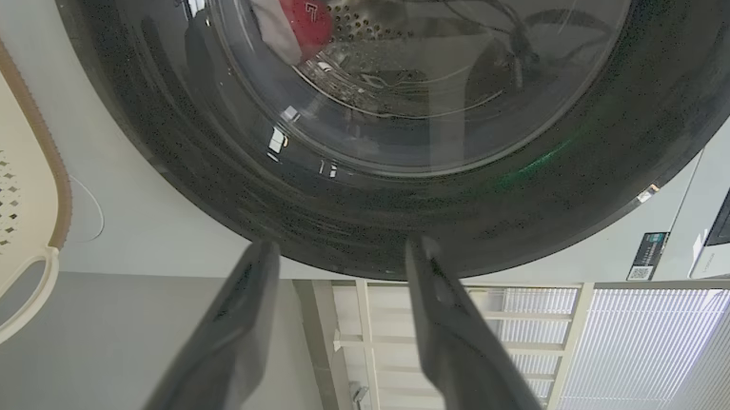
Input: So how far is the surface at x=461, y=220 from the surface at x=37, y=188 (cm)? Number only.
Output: 39.9
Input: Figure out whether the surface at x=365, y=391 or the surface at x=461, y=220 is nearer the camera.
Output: surface at x=461, y=220
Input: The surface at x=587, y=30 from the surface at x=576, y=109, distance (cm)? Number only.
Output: 5.9
